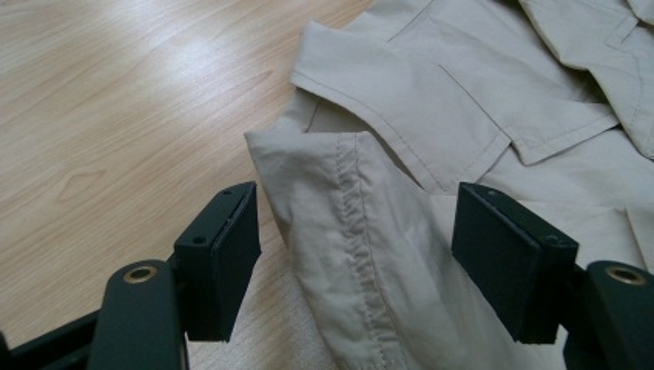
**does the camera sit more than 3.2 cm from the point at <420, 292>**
yes

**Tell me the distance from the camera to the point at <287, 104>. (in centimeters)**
16.2 cm

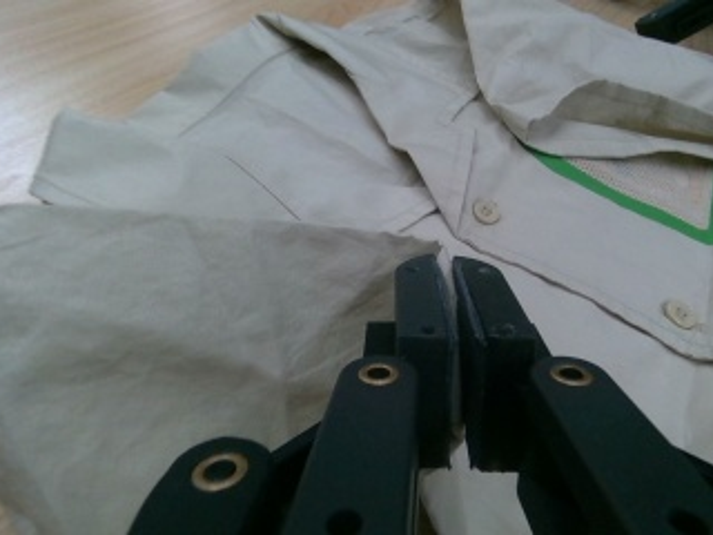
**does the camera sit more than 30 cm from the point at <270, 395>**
no

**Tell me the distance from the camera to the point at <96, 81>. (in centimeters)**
23.0 cm

